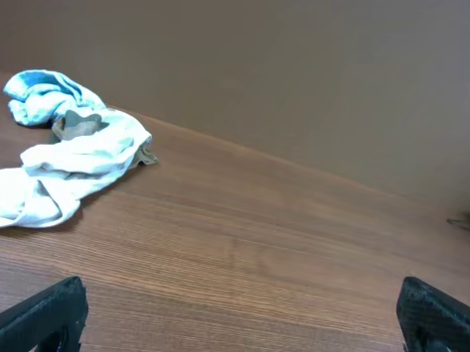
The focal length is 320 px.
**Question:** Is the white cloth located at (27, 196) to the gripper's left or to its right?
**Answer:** Left, judging by the image.

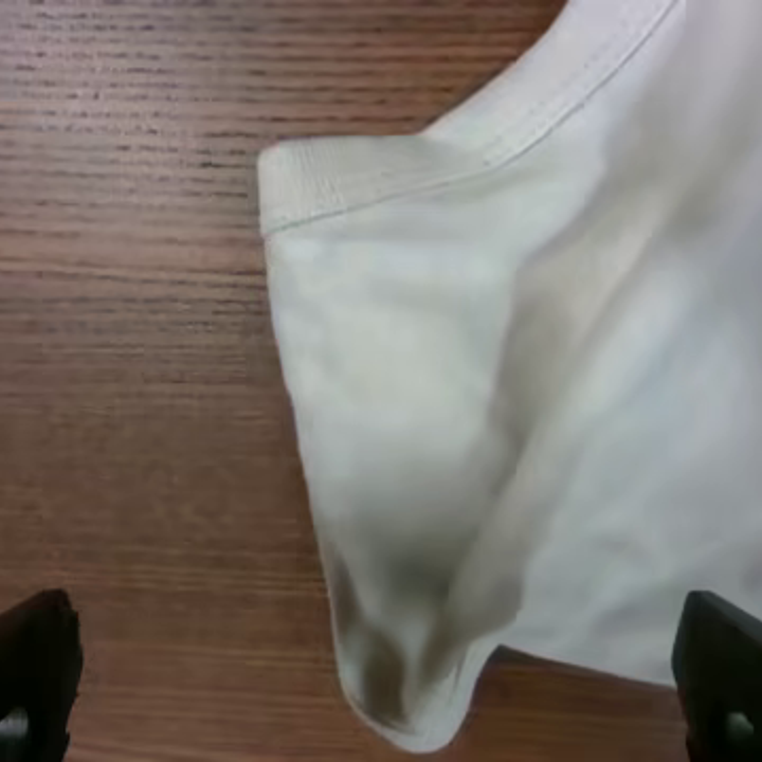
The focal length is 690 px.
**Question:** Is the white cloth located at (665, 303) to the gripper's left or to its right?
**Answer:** Right, judging by the image.

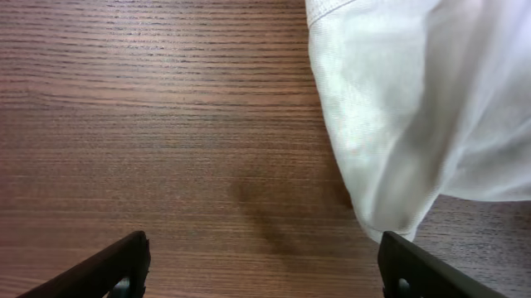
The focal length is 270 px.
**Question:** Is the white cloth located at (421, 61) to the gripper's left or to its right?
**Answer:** Right, judging by the image.

